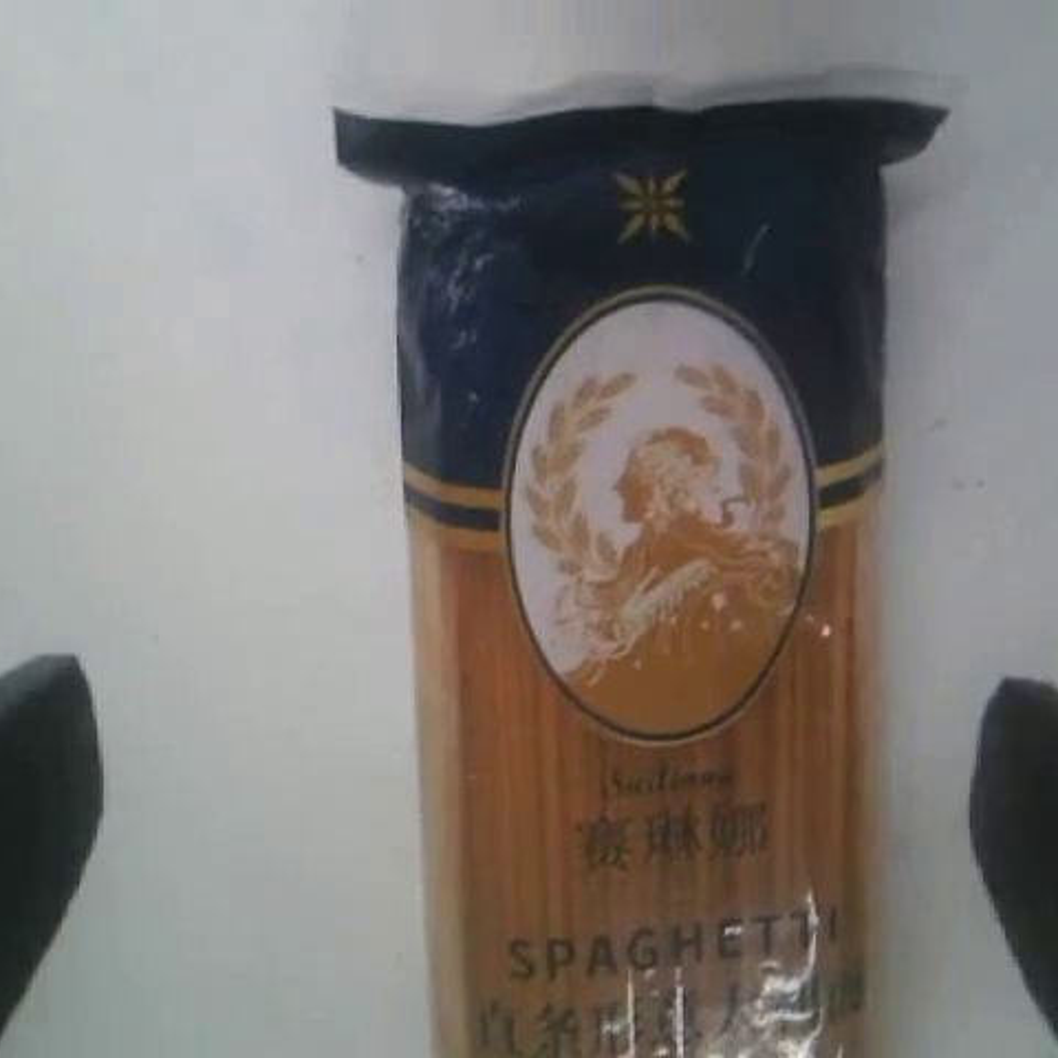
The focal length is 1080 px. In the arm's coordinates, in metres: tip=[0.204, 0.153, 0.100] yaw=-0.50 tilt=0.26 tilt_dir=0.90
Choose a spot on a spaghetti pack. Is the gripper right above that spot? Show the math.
Spaghetti pack: at (633, 554)
Spot straight below the gripper: (517, 630)
Gap right in the picture ~ 0.019 m
Gap up in the picture ~ 0.014 m
Picture right, in the arm's axes = (cos(yaw), sin(yaw)) = (cos(-0.50), sin(-0.50)) = (0.878, -0.479)
Picture up, in the arm's axes = (-sin(yaw), cos(yaw)) = (0.479, 0.878)
Move = gap right * picture right + gap up * picture up = 0.019 * (0.878, -0.479) + 0.014 * (0.479, 0.878) = (0.023, 0.003) m
Target = tip + move = (0.204, 0.153) + (0.023, 0.003) = (0.227, 0.156) m
Length of the move = sqrt(0.023**2 + 0.003**2) = 0.023 m
Lined up (within 0.02 m)? 0.023 >= 0.02, so no
